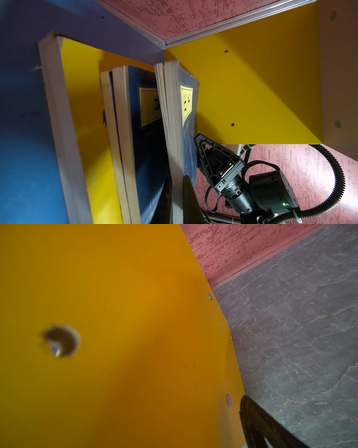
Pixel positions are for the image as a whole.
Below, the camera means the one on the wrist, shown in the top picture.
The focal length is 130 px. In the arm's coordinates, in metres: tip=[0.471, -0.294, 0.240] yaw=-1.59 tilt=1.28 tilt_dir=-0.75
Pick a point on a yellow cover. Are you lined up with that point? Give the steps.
Yellow cover: pixel (77, 97)
Going straight down, the gripper lands at: (143, 181)
Offset right in the picture ~ -0.055 m
Offset up in the picture ~ 0.052 m
Picture right, in the arm's axes = (cos(yaw), sin(yaw)) = (cos(-1.59), sin(-1.59)) = (-0.019, -1.000)
Picture up, in the arm's axes = (-sin(yaw), cos(yaw)) = (1.000, -0.019)
Move = offset right * picture right + offset up * picture up = -0.055 * (-0.019, -1.000) + 0.052 * (1.000, -0.019) = (0.053, 0.054) m
New position = tip + move = (0.471, -0.294) + (0.053, 0.054) = (0.524, -0.240) m
Distance to move = sqrt(0.053**2 + 0.054**2) = 0.076 m
Lined up (within 0.02 m)? 0.076 >= 0.02, so no
